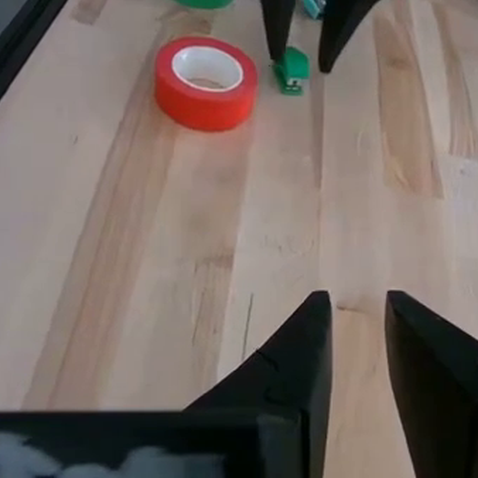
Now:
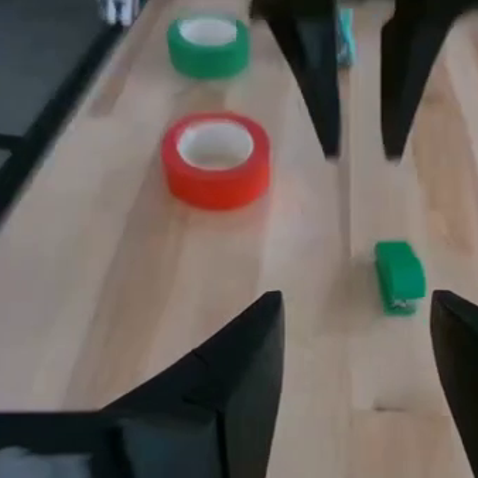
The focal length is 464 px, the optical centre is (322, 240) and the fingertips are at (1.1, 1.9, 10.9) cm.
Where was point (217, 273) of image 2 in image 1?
[204, 186]
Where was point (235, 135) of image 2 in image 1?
[226, 62]
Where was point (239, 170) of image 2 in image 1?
[230, 95]
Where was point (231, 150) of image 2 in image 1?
[222, 76]
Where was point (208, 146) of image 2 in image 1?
[201, 68]
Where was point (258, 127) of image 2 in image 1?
[247, 60]
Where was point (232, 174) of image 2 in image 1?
[223, 98]
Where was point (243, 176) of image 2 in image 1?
[233, 101]
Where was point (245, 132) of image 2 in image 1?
[235, 62]
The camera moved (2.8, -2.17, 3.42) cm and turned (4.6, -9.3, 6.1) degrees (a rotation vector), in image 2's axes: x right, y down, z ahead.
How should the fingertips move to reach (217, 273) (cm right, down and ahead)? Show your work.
Match in image 1: (204, 186)
Lens distortion: small
Corrected for the turn = (204, 186) rotated by (-4.6, 9.3, -6.1) degrees = (279, 233)
Parallax in x = 279 - 217 = 62 px
Pixels from centre = 279 - 322 = -43 px
Depth = (focal length * move right - pixels from centre * move ahead) / parallax = (464 * 2.8 - (-43) * 3.42) / 62 = (1299.2 - (-147.06)) / 62 = 1446.26 / 62 = 23.3 cm
Right of the camera = (x - centre x) * depth / focal length = (217 - 322) * 23.3 / 464 = -5.3 cm
Down from the camera = (y - centre y) * depth / focal length = (273 - 240) * 23.3 / 464 = 1.7 cm
From the fingertips = (right, down, depth) - fingertips = (-5.3, 1.7, 23.3) - (1.1, 1.9, 10.9) = (-6.4, -0.2, 12.4) cm
Between the fingers? no
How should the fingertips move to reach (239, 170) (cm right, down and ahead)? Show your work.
Match in image 1: (230, 95)
Lens distortion: small
Corrected for the turn = (230, 95) rotated by (-4.6, 9.3, -6.1) degrees = (295, 144)
Parallax in x = 295 - 239 = 56 px
Pixels from centre = 295 - 322 = -27 px
Depth = (focal length * move right - pixels from centre * move ahead) / parallax = (464 * 2.8 - (-27) * 3.42) / 56 = (1299.2 - (-92.34)) / 56 = 1391.54 / 56 = 24.8 cm
Right of the camera = (x - centre x) * depth / focal length = (239 - 322) * 24.8 / 464 = -4.4 cm
Down from the camera = (y - centre y) * depth / focal length = (170 - 240) * 24.8 / 464 = -3.7 cm
From the fingertips = (right, down, depth) - fingertips = (-4.4, -3.7, 24.8) - (1.1, 1.9, 10.9) = (-5.5, -5.6, 13.9) cm
Between the fingers? no
